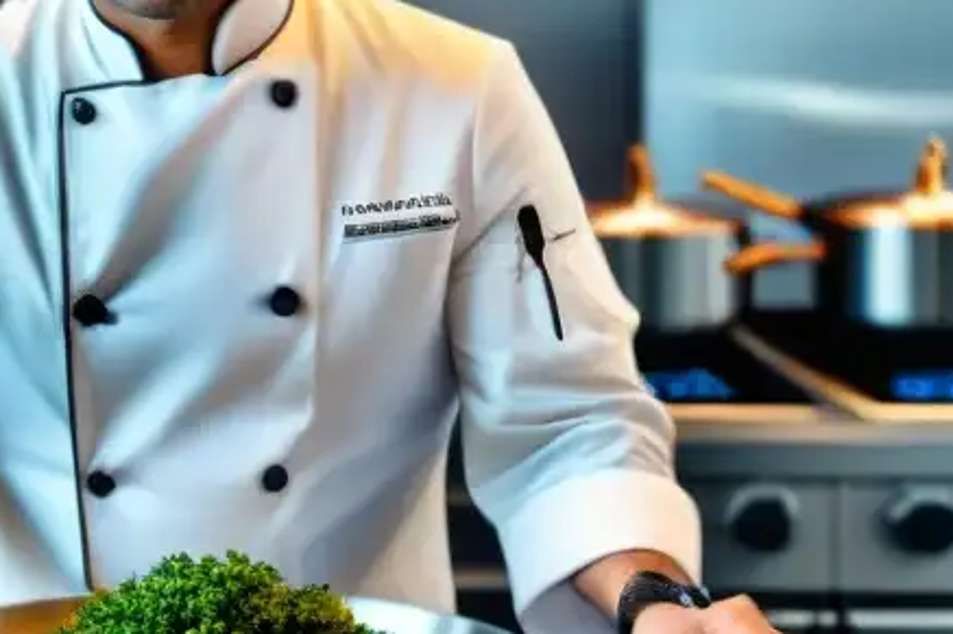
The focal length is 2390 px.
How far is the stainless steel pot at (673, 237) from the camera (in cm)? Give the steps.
Opposite edges: (642, 143), (642, 329)
Physical span: about 25.3 cm
Apparent span = 329 - 143 = 186 px
Depth = focal length * physical span / apparent span = 2390 * 25.3 / 186 = 325.1 cm
